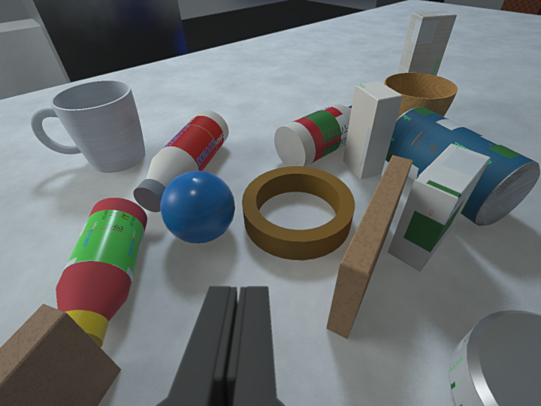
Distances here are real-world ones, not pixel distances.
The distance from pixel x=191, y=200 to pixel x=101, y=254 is 0.071 m.
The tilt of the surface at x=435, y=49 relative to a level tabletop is 90 deg.
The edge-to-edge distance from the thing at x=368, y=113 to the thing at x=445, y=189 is 0.067 m.
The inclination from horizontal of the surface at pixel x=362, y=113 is 90 deg.
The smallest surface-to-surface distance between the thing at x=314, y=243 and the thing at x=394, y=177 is 0.015 m.
